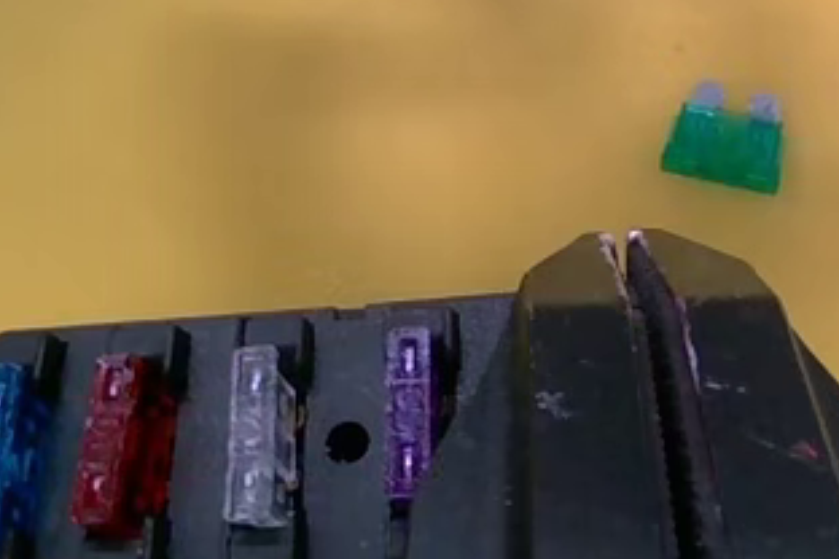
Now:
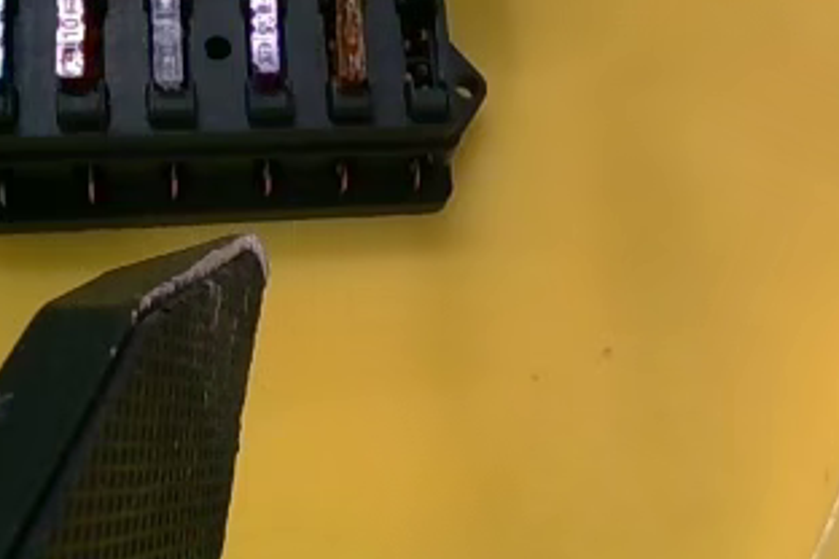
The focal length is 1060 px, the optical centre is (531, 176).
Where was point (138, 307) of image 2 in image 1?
on the gripper
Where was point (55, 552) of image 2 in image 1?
on the gripper
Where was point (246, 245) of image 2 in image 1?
on the gripper
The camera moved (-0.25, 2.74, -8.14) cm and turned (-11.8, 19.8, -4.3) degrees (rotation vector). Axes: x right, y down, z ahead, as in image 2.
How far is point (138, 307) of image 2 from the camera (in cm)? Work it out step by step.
Match in image 1: it moves with the camera, so can't triangulate
Depth by eye ≈ 7.5 cm
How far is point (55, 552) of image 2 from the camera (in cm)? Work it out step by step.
Match in image 1: it moves with the camera, so can't triangulate
Depth by eye ≈ 6.0 cm
